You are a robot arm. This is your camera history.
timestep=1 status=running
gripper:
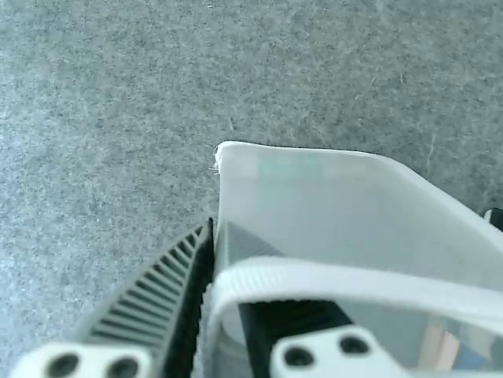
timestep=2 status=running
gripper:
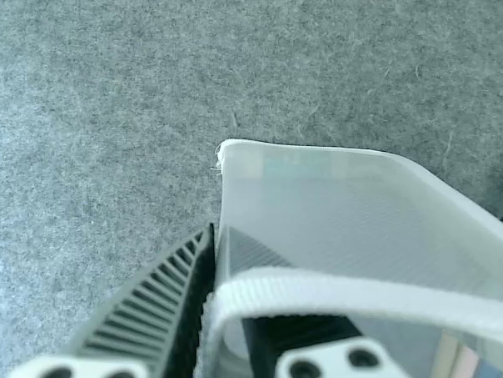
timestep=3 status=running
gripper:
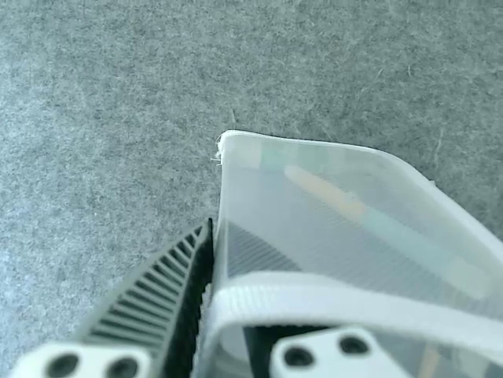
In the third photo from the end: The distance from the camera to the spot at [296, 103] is 31.5 cm.
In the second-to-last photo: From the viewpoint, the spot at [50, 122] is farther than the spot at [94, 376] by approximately 23.7 cm.
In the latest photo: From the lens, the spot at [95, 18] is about 31.8 cm away.
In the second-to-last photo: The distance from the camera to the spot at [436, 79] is 31.8 cm.
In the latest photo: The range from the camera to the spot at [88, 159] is 29.0 cm.
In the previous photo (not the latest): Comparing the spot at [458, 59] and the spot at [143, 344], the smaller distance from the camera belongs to the spot at [143, 344].
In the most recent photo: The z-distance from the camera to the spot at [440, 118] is 30.4 cm.
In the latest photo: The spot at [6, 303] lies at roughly 26.6 cm from the camera.
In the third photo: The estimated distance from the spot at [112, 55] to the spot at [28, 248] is 17.4 cm.
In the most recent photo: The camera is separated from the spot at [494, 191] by 29.1 cm.
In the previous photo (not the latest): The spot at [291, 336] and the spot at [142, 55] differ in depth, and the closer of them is the spot at [291, 336].
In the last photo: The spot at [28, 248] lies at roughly 27.5 cm from the camera.
